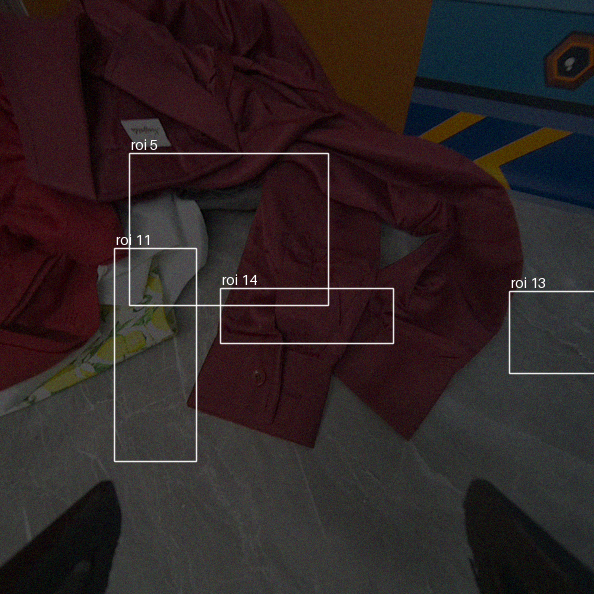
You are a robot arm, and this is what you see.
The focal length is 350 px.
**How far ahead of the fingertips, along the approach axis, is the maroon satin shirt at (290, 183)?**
~0.256 m

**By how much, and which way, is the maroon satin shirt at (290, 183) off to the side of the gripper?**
right: 0.003 m

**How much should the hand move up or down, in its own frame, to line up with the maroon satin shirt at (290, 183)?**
up: 0.031 m

